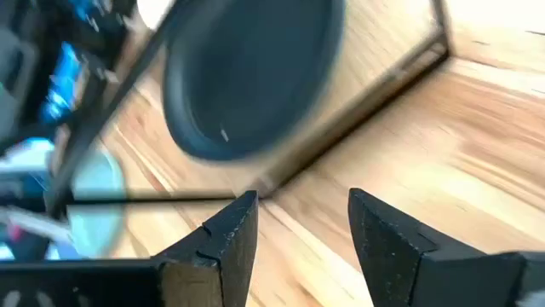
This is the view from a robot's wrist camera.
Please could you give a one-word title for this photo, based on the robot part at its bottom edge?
Gripper
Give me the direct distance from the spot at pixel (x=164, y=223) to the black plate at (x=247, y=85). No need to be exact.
Taking depth into account, the spot at pixel (x=164, y=223) and the black plate at (x=247, y=85) are 25 cm apart.
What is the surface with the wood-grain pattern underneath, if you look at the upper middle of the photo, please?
A dark, rounded dish-like object
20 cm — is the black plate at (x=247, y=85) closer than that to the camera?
no
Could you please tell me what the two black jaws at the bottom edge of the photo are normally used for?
Gripping and holding objects
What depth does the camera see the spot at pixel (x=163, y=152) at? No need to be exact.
The range from the camera to the spot at pixel (x=163, y=152) is 41 cm.
